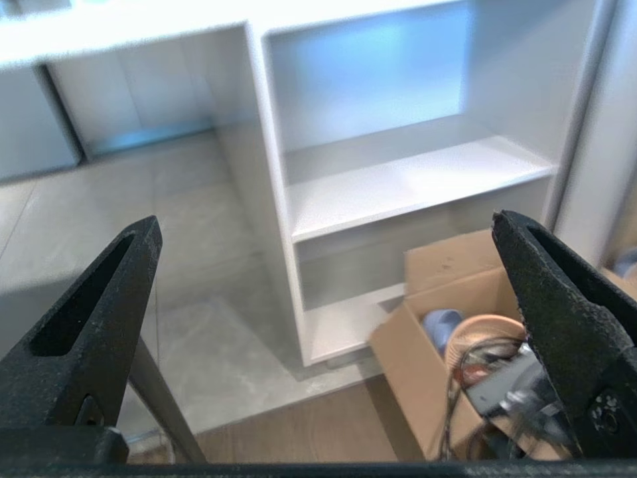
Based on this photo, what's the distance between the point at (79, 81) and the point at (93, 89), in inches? 2.7 in
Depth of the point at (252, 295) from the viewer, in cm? 126.3 cm
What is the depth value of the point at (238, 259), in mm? 1407 mm
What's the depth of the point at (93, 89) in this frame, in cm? 203.7 cm
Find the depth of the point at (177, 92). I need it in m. 2.156 m
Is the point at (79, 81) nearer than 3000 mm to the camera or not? yes
